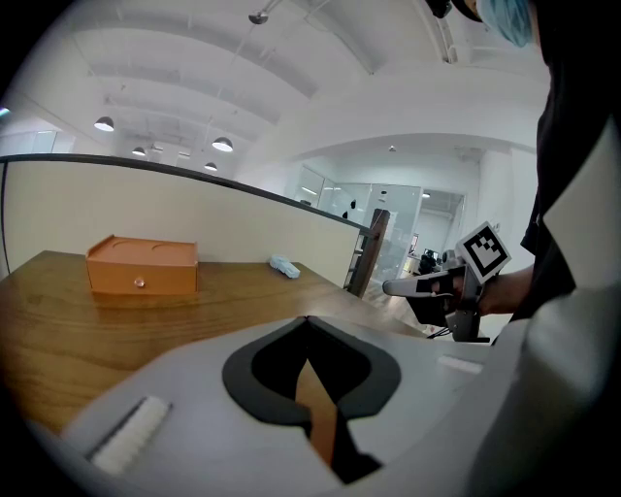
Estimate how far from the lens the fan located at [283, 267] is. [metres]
0.520 m.
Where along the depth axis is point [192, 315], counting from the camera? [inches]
8.3 in.
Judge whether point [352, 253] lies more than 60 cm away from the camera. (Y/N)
Y.
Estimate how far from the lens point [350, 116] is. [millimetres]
1670 mm.
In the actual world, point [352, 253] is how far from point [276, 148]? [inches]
134.9 in.
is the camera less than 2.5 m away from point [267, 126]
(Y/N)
N.
